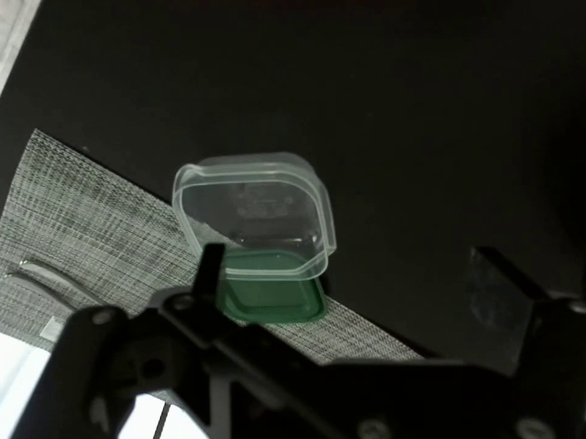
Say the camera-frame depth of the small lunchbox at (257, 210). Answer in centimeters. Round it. 29
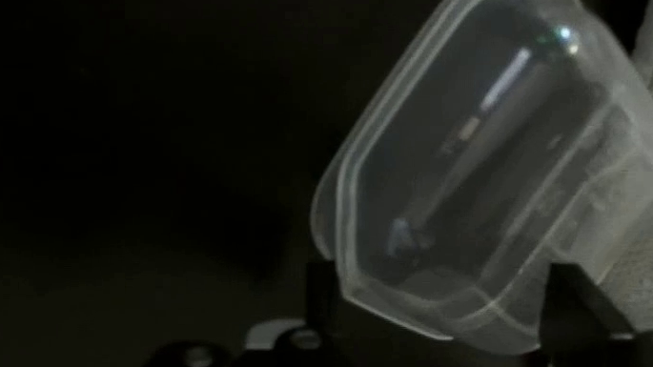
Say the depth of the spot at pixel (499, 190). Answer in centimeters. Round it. 18
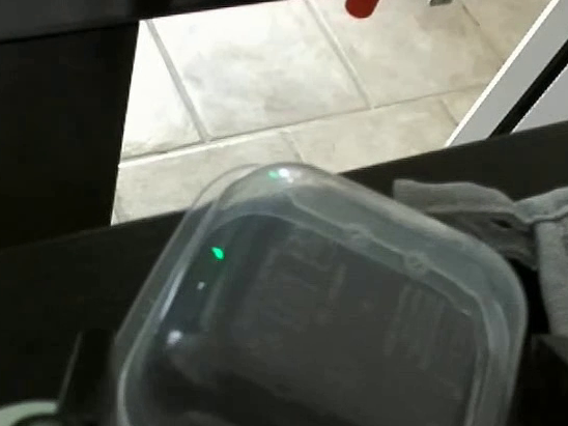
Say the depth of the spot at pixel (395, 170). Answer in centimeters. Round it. 23
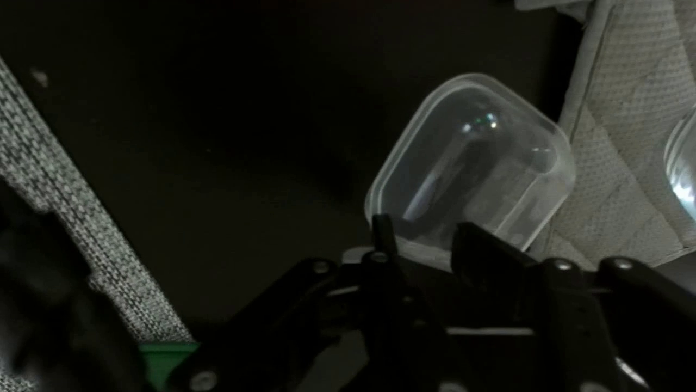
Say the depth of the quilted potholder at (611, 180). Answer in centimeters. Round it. 23
